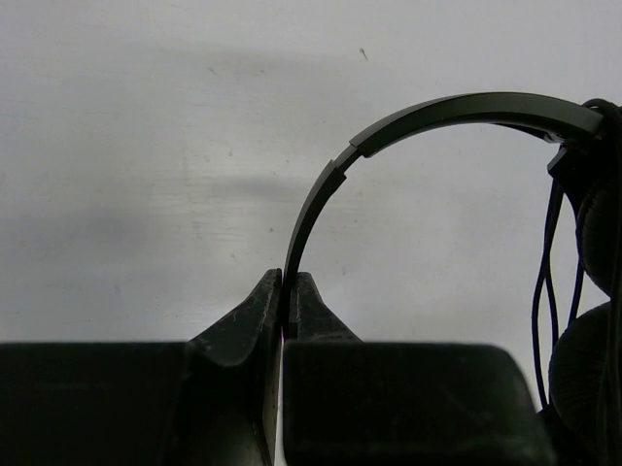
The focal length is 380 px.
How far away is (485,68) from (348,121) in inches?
6.41

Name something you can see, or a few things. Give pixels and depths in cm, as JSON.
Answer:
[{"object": "thin headband", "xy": [437, 109], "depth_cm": 10.8}, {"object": "earcups", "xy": [595, 388], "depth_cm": 14.7}]

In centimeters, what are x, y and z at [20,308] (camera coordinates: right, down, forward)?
(-17.5, 4.4, 23.3)

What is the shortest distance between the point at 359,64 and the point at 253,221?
15.8 cm

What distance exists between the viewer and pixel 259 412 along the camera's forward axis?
2.94 inches

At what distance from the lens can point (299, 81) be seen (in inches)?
11.64

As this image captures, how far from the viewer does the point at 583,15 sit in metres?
0.41

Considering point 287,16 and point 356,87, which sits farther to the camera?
point 356,87

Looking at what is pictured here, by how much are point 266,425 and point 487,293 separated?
1.123 feet

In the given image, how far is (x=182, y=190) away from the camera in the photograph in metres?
0.27

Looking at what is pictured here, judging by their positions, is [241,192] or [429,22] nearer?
[241,192]

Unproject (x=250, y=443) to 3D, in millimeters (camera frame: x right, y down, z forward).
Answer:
(-10, 38, 70)

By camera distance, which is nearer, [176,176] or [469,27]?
[176,176]

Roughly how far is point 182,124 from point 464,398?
0.885ft

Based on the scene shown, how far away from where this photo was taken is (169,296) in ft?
0.87

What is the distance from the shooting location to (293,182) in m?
0.30

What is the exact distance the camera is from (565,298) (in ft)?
1.36

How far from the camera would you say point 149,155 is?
0.846 ft
